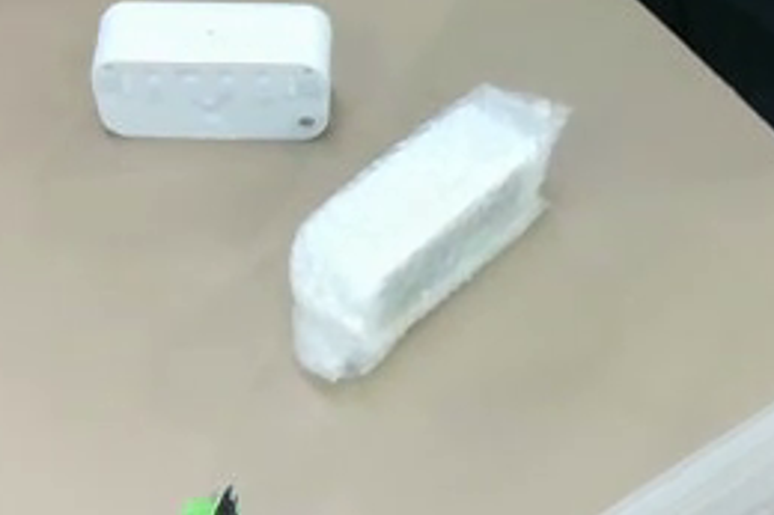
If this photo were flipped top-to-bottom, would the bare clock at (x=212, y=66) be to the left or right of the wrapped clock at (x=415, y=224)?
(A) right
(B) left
(B)

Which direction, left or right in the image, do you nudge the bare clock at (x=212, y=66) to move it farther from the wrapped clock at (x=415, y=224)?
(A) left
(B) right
(A)

